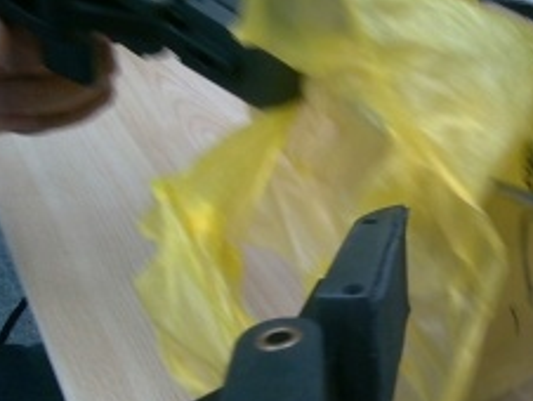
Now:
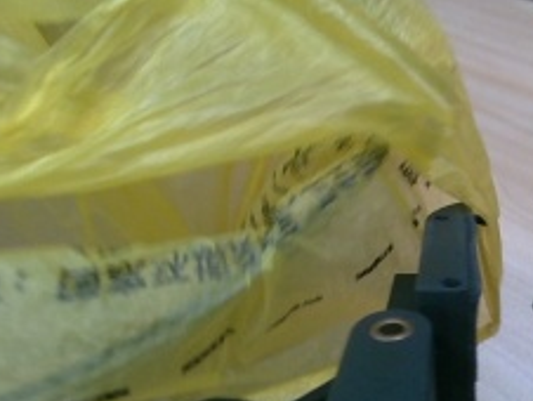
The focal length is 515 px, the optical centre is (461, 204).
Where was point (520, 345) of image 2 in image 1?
out of view
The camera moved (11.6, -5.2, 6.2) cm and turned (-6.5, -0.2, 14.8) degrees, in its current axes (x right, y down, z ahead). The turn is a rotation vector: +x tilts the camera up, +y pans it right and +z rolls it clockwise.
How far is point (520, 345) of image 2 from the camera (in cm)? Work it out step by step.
Same point in image 1: out of view, so can't triangulate
Depth ≈ 24.0 cm
